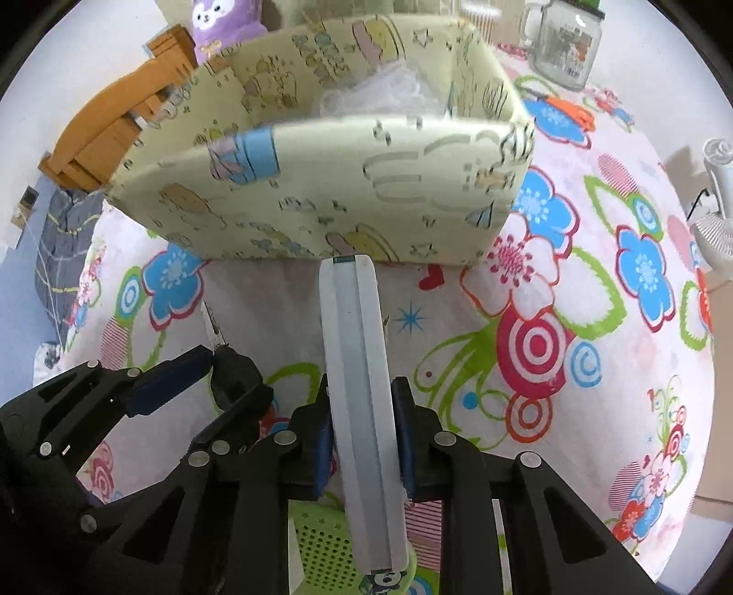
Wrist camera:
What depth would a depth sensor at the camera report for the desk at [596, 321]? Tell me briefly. Roughly 13.2 centimetres from the viewpoint.
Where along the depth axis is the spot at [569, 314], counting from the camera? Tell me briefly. About 13.6 centimetres.
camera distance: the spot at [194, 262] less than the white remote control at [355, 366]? No
